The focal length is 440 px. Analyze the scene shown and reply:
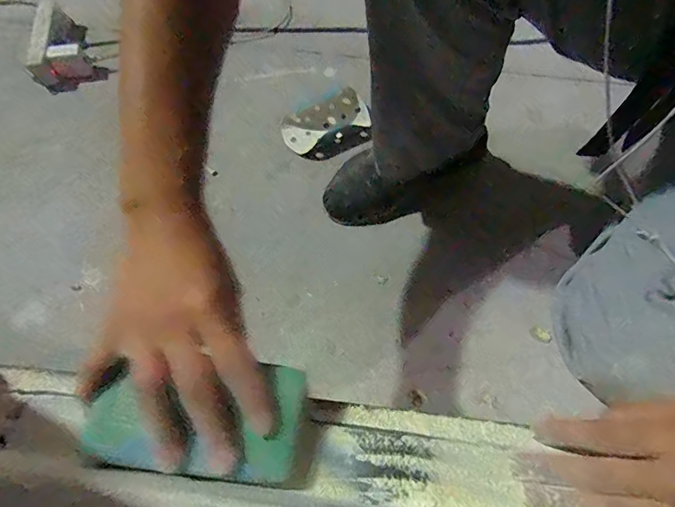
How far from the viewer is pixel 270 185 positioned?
71.6cm

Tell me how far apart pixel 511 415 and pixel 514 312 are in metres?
0.139

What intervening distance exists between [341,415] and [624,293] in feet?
0.815

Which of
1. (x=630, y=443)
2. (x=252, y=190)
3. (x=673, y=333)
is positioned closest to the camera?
(x=630, y=443)

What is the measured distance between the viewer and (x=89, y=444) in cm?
29.1

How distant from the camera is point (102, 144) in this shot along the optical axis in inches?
31.63

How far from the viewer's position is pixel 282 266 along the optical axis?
661mm

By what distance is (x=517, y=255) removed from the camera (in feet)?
2.105

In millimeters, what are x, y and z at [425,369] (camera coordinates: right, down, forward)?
(118, 155, 590)

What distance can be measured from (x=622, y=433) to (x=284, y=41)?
79.9 centimetres

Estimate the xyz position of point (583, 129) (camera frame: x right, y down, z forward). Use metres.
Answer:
(0.425, -0.213, 0.755)

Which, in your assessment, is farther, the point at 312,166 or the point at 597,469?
the point at 312,166

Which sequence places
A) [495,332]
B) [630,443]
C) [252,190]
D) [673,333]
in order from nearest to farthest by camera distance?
[630,443], [673,333], [495,332], [252,190]

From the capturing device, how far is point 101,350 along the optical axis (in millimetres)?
301

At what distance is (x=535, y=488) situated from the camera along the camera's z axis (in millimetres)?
275

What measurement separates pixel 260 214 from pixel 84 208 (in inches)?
10.66

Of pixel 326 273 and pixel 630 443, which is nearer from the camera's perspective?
pixel 630 443

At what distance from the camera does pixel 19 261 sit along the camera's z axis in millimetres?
647

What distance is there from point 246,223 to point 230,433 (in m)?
0.452

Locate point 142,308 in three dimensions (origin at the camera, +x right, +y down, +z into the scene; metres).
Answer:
(-0.126, 0.035, 0.288)

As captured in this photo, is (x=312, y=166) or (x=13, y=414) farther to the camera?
(x=312, y=166)

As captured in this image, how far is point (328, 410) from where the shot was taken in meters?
0.327

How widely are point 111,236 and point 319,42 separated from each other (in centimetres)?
48.1
